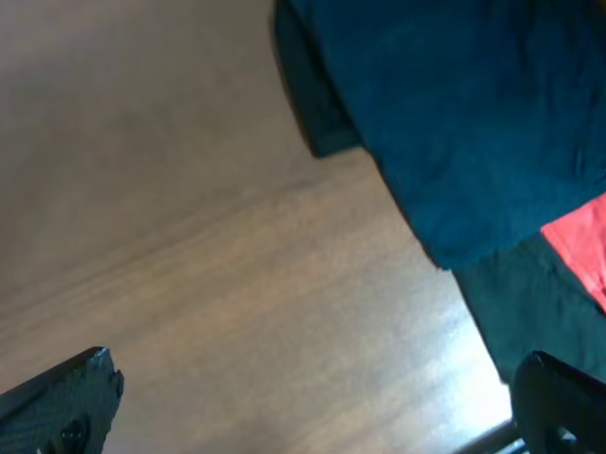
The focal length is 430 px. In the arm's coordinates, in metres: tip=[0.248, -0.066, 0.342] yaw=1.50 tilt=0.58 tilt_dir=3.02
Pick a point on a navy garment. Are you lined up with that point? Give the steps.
Navy garment: at (506, 118)
Spot straight below the gripper: (304, 298)
Offset right in the picture ≈ 0.211 m
Offset up in the picture ≈ 0.189 m
Picture right, in the arm's axes = (cos(yaw), sin(yaw)) = (cos(1.50), sin(1.50)) = (0.071, 0.997)
Picture up, in the arm's axes = (-sin(yaw), cos(yaw)) = (-0.997, 0.071)
Move = offset right × picture right + offset up × picture up = 0.211 × (0.071, 0.997) + 0.189 × (-0.997, 0.071) = (-0.173, 0.224) m
Goal = tip + move = (0.248, -0.066) + (-0.173, 0.224) = (0.075, 0.158) m
Distance to move = √((-0.173)² + 0.224²) = 0.283 m
Lined up (within 0.02 m)? 0.283 ≥ 0.02, so no
